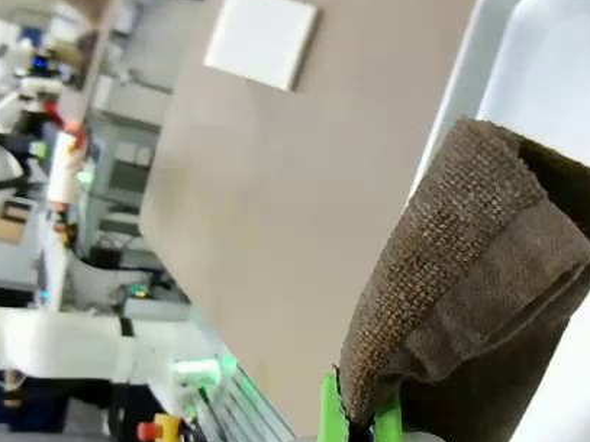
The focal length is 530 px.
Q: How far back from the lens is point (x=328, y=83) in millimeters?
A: 568
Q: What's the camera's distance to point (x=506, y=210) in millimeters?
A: 104
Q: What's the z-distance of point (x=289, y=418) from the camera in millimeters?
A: 523
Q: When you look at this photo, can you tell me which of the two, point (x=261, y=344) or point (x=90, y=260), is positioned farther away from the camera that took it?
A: point (x=90, y=260)
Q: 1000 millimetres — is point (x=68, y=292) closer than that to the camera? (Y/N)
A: N.
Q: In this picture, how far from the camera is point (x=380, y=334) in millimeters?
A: 116
